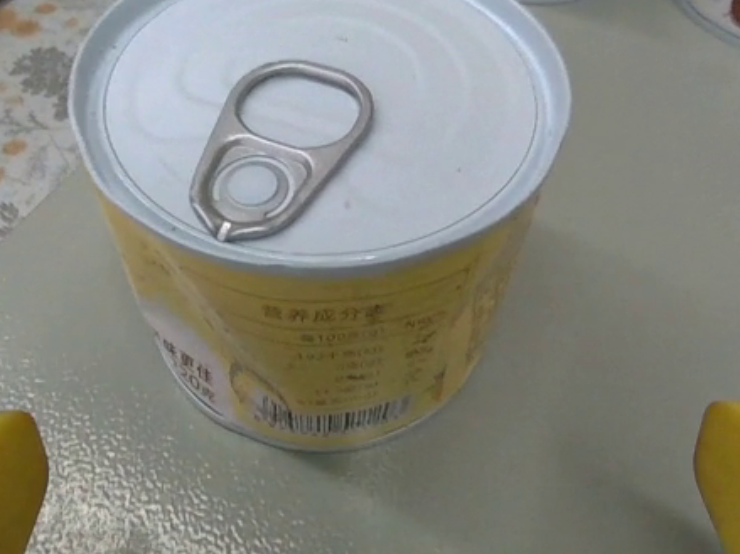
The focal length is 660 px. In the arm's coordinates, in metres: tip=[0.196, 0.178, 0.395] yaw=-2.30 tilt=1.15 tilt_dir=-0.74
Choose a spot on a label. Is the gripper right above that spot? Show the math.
Label: pixel (327, 366)
Where the gripper would land: (369, 505)
Gap right in the image ≈ -0.007 m
Gap up in the image ≈ 0.009 m
Image right, in the arm's axes = (cos(yaw), sin(yaw)) = (cos(-2.30), sin(-2.30)) = (-0.666, -0.746)
Image up, in the arm's axes = (-sin(yaw), cos(yaw)) = (0.746, -0.666)
Move = gap right × image right + gap up × image up = -0.007 × (-0.666, -0.746) + 0.009 × (0.746, -0.666) = (0.011, -0.001) m
Target = tip + move = (0.196, 0.178) + (0.011, -0.001) = (0.207, 0.177) m
Distance to move = √(0.011² + (-0.001)²) = 0.011 m
Lined up (within 0.02 m)? 0.011 < 0.02, so yes
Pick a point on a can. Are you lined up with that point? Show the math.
Can: pixel (319, 282)
Where the gripper would land: (369, 505)
Gap right in the image ≈ -0.007 m
Gap up in the image ≈ 0.010 m
Image right, in the arm's axes = (cos(yaw), sin(yaw)) = (cos(-2.30), sin(-2.30)) = (-0.666, -0.746)
Image up, in the arm's axes = (-sin(yaw), cos(yaw)) = (0.746, -0.666)
Move = gap right × image right + gap up × image up = -0.007 × (-0.666, -0.746) + 0.010 × (0.746, -0.666) = (0.012, -0.001) m
Target = tip + move = (0.196, 0.178) + (0.012, -0.001) = (0.208, 0.177) m
Distance to move = √(0.012² + (-0.001)²) = 0.012 m
Lined up (within 0.02 m)? 0.012 < 0.02, so yes
